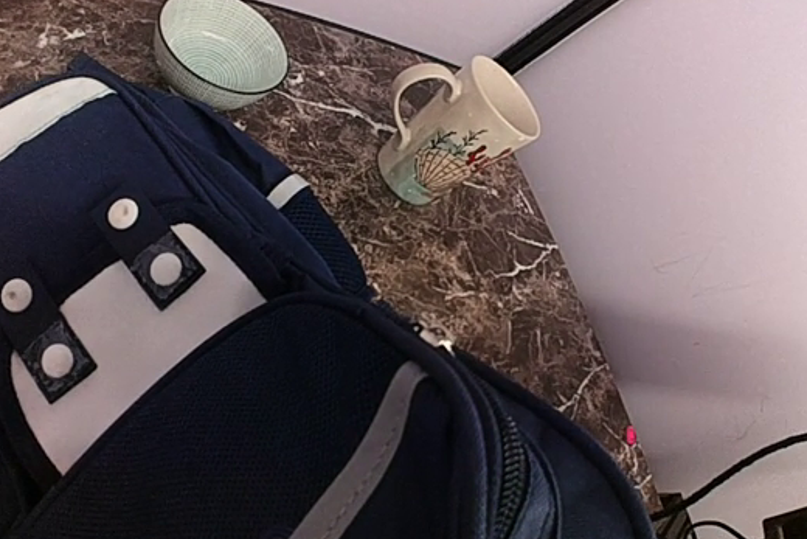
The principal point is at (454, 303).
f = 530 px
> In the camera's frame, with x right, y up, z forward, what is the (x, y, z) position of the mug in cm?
(2.1, 15.4, 42.7)
